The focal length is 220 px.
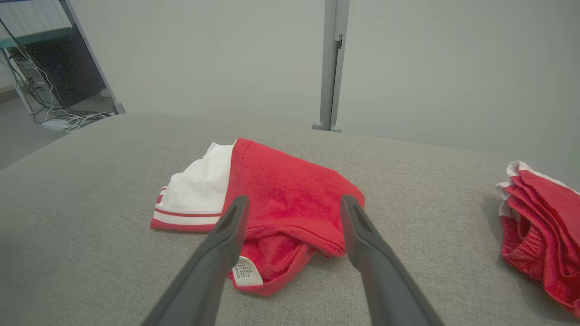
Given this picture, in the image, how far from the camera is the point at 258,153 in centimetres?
25.2

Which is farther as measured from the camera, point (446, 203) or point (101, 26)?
point (101, 26)

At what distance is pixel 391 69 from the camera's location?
1.934 ft

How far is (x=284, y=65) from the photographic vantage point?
694 mm

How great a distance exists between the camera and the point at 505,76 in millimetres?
512

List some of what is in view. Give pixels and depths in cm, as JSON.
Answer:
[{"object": "garment", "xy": [290, 176], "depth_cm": 23.2}]

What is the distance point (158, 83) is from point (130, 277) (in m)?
0.904

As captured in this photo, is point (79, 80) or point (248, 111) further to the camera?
point (79, 80)

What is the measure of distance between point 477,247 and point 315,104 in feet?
2.018

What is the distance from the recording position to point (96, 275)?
23.0 centimetres

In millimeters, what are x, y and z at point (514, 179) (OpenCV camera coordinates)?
(255, -1, 243)

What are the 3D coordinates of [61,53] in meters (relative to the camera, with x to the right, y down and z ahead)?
(-1.680, -0.940, 1.567)

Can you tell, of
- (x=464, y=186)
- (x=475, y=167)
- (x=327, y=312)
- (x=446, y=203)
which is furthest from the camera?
(x=475, y=167)

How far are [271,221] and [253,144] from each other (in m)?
0.098

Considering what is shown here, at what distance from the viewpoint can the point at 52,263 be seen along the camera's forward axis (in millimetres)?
242

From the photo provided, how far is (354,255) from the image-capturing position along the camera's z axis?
8.3 centimetres

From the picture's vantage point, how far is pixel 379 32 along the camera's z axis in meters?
0.549

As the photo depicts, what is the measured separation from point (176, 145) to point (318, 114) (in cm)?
49.2
